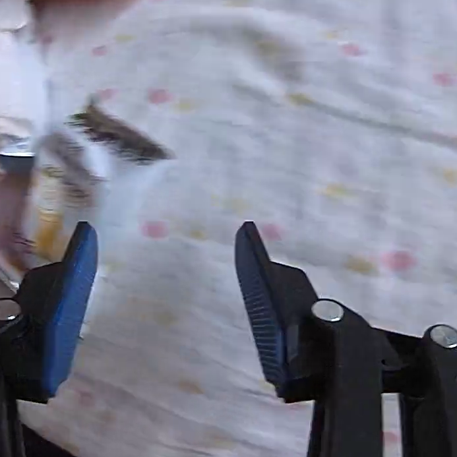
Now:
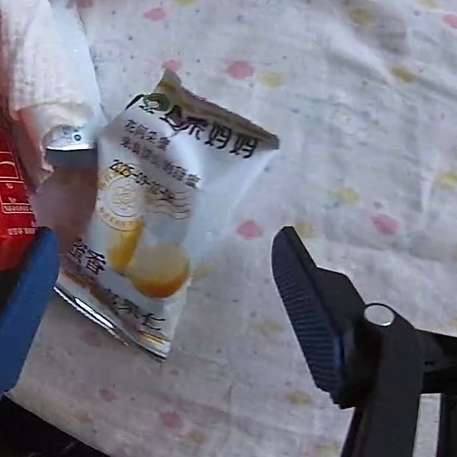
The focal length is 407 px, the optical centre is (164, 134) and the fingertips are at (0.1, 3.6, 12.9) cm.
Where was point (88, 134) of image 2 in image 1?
[32, 145]
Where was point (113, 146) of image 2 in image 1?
[48, 153]
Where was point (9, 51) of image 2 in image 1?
out of view
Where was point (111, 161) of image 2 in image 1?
[44, 166]
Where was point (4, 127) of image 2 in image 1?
out of view
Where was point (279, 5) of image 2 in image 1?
[197, 42]
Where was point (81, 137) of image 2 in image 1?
[26, 146]
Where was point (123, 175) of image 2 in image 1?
[51, 177]
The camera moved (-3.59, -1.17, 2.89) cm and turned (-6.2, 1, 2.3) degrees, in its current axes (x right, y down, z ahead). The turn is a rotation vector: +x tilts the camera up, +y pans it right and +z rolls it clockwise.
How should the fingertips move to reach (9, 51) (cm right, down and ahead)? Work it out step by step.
Same point in image 1: out of view, so can't triangulate
Depth ≈ 13.9 cm
Right of the camera ≈ -5.7 cm
Down from the camera ≈ -3.0 cm
Offset = (right, down, depth) - fingertips = (-5.7, -3.0, 13.9) - (0.1, 3.6, 12.9) = (-5.8, -6.6, 1.0) cm
If I closed now, would that point be between the fingertips? no
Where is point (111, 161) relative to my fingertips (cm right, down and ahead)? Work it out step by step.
Same point in image 1: (44, 166)
Lens distortion: small
Without the rotation = (44, 166) rotated by (6.2, -1, -2.3) degrees = (37, 127)
Parallax in x = 37 - 111 = -74 px
Pixels from centre = 37 - 164 = -127 px
Depth = (focal length · move right - pixels from centre · move ahead) / parallax = (407 · (-3.59) - (-127) · 2.89) / (-74) = (-1461.13 - (-367.03)) / (-74) = -1094.1 / (-74) = 14.8 cm
Right of the camera = (x - centre x) · depth / focal length = (111 - 164) · 14.8 / 407 = -1.9 cm
Down from the camera = (y - centre y) · depth / focal length = (161 - 134) · 14.8 / 407 = 1.0 cm
Offset = (right, down, depth) - fingertips = (-1.9, 1.0, 14.8) - (0.1, 3.6, 12.9) = (-2.0, -2.6, 1.9) cm
If I closed now, would that point be between the fingertips? no
